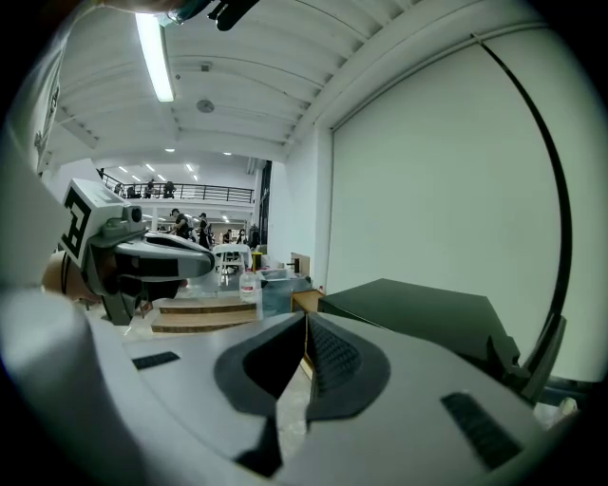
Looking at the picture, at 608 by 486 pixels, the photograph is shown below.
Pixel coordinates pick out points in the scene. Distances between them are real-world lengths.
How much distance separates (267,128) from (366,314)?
8.891 feet

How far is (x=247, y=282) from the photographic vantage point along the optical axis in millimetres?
2178

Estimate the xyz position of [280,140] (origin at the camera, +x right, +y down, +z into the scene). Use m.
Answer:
(-0.446, -1.785, 2.182)

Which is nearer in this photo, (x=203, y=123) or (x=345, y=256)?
(x=345, y=256)

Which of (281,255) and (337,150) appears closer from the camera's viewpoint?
(337,150)

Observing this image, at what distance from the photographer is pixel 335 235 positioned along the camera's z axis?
150.0 cm

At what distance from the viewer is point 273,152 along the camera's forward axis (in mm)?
2390

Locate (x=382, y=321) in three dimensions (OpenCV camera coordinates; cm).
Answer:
(14.2, 14.8, 22.9)

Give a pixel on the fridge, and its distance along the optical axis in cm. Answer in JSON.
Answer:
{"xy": [418, 313], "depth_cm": 24.2}

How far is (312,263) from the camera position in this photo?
5.100 ft

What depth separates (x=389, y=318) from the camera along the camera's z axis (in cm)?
23.8

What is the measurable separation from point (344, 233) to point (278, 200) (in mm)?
1843

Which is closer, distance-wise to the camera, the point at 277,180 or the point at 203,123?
the point at 203,123

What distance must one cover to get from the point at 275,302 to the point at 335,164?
1.637 meters

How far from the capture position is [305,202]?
5.752 ft

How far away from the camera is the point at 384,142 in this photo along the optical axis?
0.954 meters

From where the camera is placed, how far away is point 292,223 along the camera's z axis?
212.2 centimetres

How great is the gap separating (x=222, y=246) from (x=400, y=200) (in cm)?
271.1
